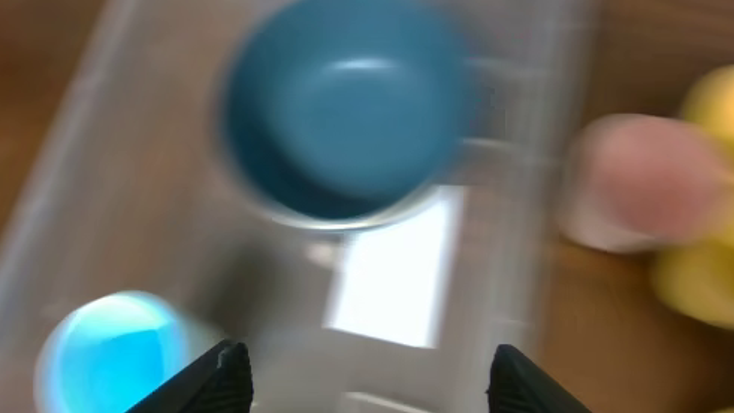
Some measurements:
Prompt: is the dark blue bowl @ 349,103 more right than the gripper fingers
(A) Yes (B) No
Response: B

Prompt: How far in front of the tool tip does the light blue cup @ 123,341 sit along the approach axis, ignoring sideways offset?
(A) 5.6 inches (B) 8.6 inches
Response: A

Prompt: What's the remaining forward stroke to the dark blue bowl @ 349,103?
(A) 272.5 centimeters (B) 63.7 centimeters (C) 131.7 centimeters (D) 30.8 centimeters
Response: D

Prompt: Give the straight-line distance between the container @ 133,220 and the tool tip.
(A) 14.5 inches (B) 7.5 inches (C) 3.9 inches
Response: A

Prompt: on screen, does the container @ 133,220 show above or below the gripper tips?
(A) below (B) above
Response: B

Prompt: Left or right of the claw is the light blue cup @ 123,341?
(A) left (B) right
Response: A

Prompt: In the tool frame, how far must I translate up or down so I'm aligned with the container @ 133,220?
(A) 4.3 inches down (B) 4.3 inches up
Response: A

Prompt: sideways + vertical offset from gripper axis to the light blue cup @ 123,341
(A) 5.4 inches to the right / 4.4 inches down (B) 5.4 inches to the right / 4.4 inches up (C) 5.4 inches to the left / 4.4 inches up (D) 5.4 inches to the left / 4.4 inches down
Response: D

